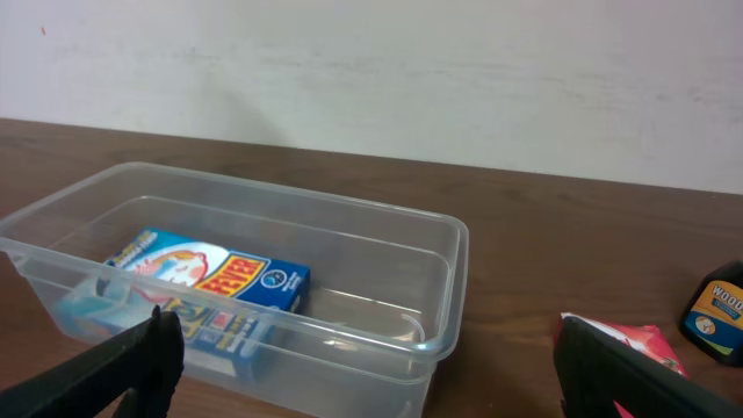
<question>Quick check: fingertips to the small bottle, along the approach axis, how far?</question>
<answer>Approximately 162 millimeters.</answer>
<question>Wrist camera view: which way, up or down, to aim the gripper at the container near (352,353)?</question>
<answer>Down.</answer>
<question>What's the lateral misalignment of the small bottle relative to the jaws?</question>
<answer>Right 271 millimeters.</answer>
